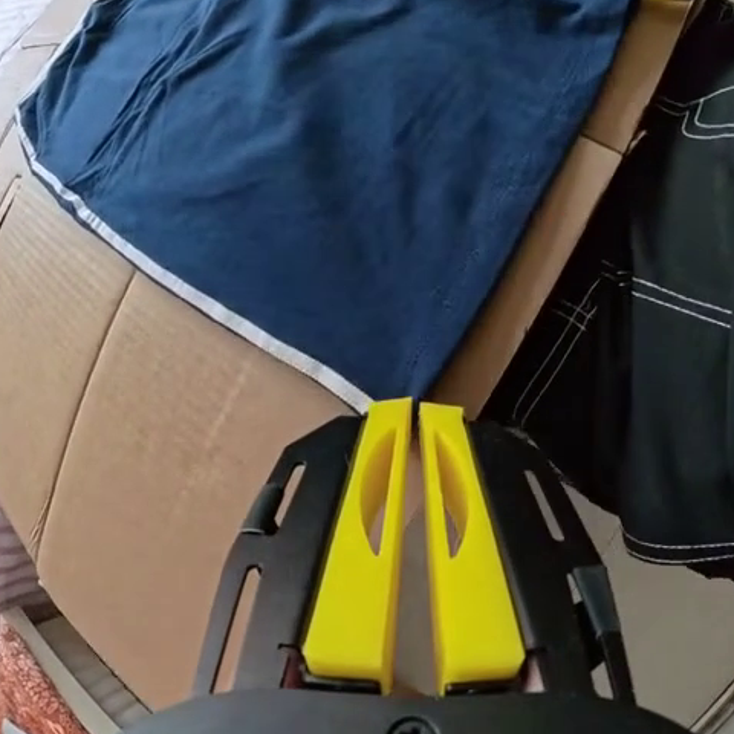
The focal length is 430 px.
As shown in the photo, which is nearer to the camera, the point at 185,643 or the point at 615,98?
the point at 615,98

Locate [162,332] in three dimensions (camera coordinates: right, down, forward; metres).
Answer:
(-0.149, -0.027, 0.297)

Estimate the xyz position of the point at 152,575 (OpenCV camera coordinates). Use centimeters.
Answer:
(-16.6, 15.3, 28.0)

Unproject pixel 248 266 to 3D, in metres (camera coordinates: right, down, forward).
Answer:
(-0.077, -0.065, 0.271)

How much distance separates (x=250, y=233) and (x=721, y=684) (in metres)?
1.344

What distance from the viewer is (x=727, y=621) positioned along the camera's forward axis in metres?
0.679

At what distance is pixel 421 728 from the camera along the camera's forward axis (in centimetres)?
4.4

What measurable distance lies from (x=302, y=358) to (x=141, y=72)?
1.204ft

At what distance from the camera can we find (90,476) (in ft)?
1.022

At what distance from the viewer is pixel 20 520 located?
1.153ft

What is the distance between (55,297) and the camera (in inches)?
14.04

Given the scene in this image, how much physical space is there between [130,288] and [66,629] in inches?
25.57

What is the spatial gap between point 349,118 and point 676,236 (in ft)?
0.698

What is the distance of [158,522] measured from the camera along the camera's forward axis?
28.2 cm

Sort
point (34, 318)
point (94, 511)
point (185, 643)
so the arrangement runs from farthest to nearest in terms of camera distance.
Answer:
point (34, 318) > point (94, 511) > point (185, 643)

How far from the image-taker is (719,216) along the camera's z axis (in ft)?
0.568

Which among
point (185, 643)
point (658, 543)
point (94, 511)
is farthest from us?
point (94, 511)

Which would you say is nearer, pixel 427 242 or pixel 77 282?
pixel 427 242

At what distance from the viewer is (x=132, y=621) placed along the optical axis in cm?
28.4

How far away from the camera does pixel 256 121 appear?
0.286m

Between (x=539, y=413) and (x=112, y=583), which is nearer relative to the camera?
(x=539, y=413)

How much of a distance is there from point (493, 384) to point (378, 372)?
2.47 inches

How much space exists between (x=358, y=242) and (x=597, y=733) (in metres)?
0.247
